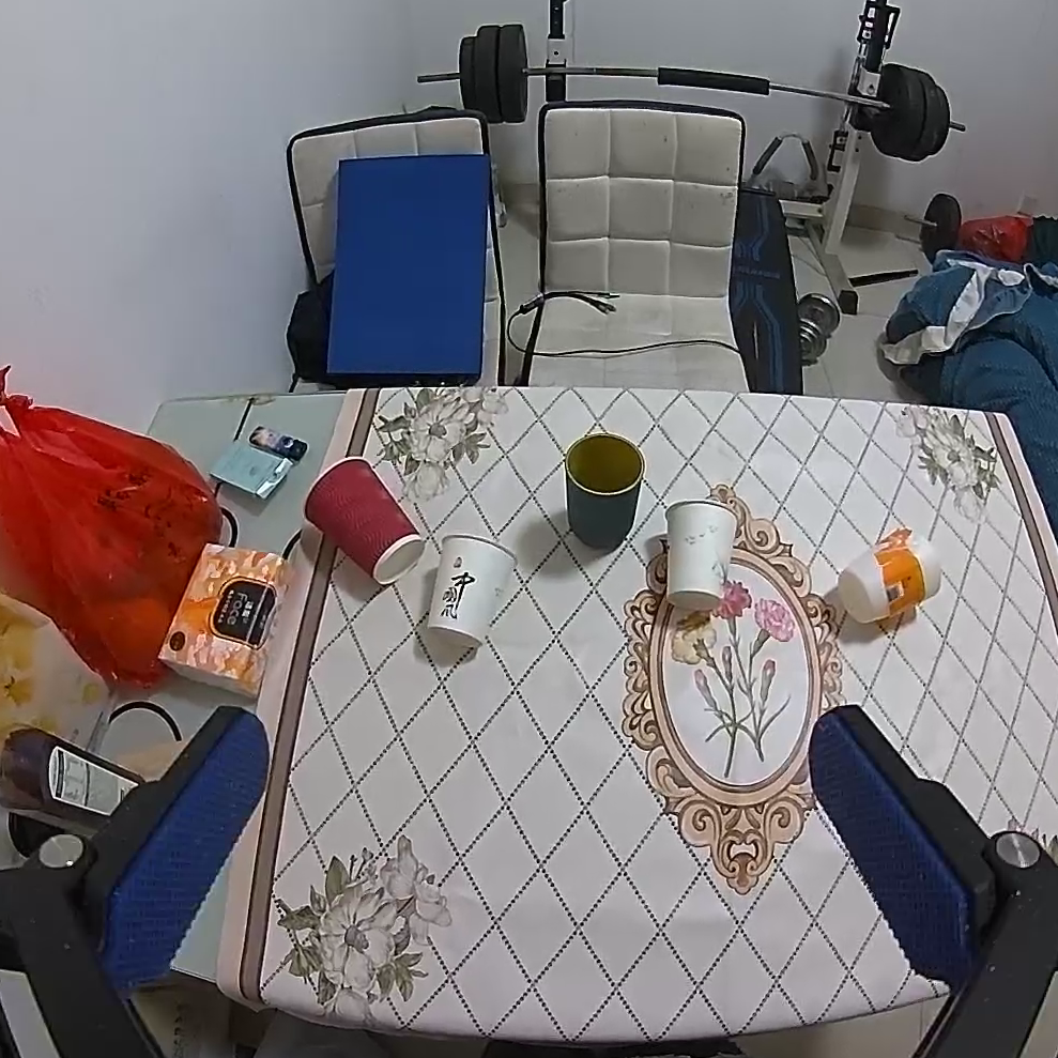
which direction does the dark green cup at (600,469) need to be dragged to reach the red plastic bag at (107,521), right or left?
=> Left.
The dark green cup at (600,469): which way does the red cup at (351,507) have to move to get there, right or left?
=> Right.
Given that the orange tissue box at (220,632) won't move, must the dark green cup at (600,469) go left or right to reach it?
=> Left.
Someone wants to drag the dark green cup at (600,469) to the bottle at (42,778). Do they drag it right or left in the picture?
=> Left.
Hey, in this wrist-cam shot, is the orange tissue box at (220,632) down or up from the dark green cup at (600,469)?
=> Down.
